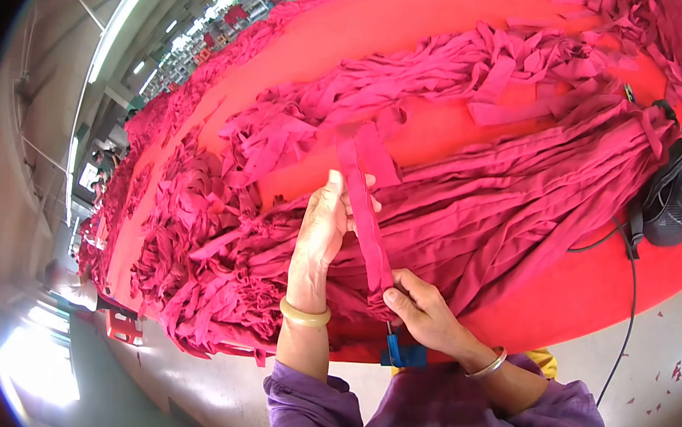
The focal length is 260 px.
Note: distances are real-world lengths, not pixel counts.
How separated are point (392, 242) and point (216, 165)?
70.0cm

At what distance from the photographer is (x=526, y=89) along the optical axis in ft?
1.249

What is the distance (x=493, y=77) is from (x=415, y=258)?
402 mm

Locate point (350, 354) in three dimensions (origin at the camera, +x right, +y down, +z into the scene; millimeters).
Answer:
(11, 223, 365)

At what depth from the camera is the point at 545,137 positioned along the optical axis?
0.954 ft

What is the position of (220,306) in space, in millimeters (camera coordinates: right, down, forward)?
(-256, 192, 473)

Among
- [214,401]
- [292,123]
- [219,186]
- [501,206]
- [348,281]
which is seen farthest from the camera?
[214,401]

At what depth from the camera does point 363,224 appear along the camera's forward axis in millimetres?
283

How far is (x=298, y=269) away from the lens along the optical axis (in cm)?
30.0

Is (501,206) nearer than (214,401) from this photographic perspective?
Yes

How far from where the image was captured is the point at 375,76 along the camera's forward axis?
0.511 metres

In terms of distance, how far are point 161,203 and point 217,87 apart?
0.916 m

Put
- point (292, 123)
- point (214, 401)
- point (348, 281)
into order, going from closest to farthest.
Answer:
point (348, 281) → point (292, 123) → point (214, 401)

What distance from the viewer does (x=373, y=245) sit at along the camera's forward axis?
0.279m

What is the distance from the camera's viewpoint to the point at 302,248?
0.294 m

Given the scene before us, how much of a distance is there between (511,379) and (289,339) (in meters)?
0.282

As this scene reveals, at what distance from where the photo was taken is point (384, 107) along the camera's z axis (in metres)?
0.533

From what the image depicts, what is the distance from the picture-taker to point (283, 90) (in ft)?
2.407

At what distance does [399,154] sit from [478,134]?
0.160 meters

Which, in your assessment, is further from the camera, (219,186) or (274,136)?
(219,186)

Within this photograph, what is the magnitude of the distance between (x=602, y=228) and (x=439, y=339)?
0.316 metres

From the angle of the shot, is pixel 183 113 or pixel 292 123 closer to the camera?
pixel 292 123

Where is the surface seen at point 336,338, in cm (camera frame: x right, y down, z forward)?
(-1.0, 19.7, 37.7)
